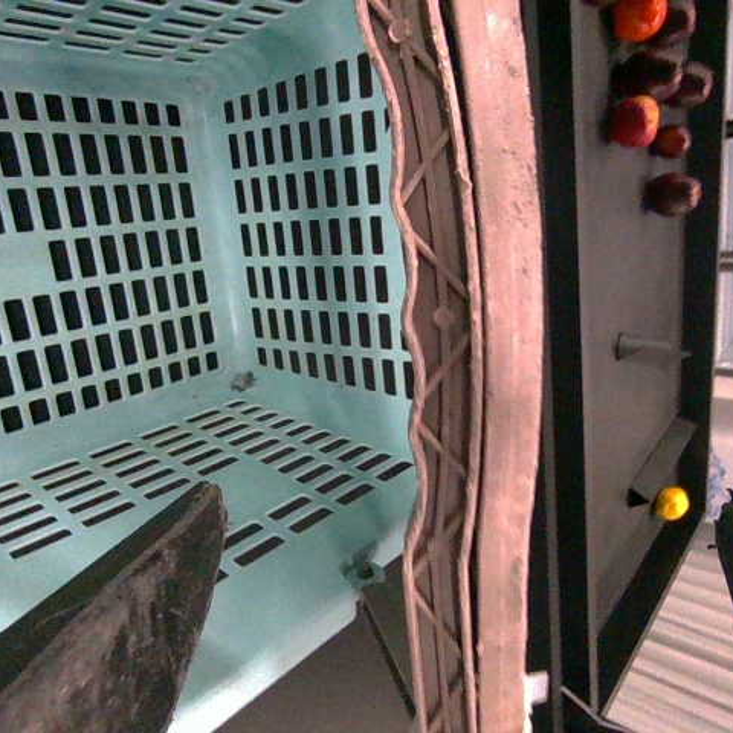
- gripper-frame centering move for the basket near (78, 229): 19.1 centimeters to the left / 2.8 centimeters down
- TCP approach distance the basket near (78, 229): 25.0 centimeters
